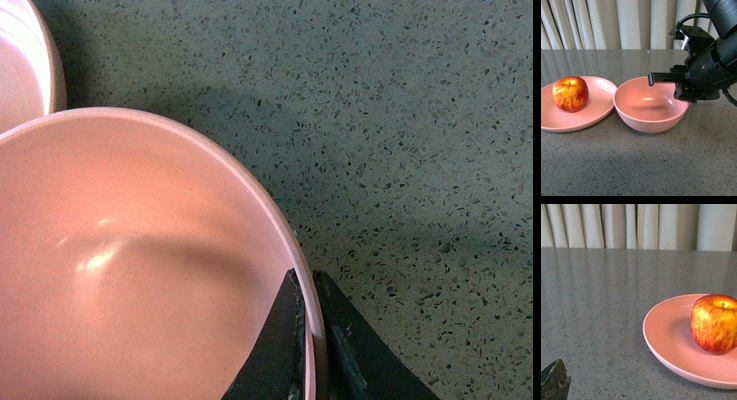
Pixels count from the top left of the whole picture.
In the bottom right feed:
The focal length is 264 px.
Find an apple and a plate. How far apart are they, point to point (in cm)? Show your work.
Apple: at (720, 324), depth: about 29.9 cm
Plate: at (668, 337), depth: about 36.0 cm
Offset across the image: about 5.8 cm
Depth offset = 36.0 - 29.9 = 6.1 cm
Total distance = sqrt(offset across the image^2 + depth offset^2) = sqrt(5.8^2 + 6.1^2) = 8.4 cm
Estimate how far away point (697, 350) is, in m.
0.339
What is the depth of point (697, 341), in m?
0.325
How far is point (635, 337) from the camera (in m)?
0.371
